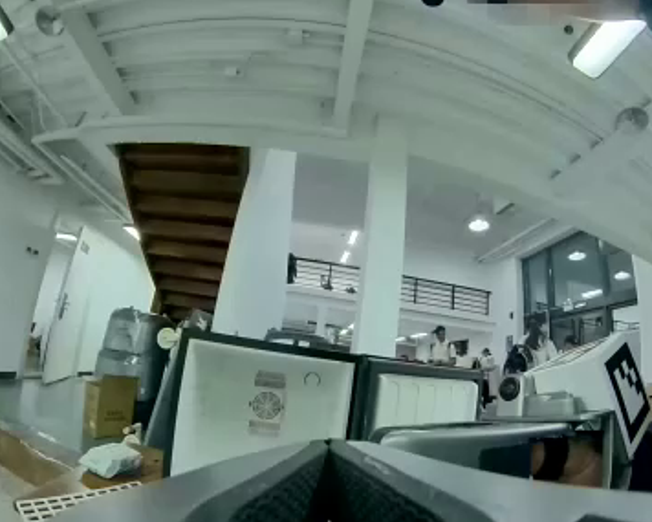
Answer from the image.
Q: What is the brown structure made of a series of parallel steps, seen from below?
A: A staircase
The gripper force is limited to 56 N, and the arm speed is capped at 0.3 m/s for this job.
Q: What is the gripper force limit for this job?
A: The gripper force limit is 56 N.
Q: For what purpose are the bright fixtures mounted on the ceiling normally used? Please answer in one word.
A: Lighting
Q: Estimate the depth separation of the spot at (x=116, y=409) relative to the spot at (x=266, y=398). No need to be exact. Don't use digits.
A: Ninety centimetres.
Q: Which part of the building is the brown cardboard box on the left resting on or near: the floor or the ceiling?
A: The floor
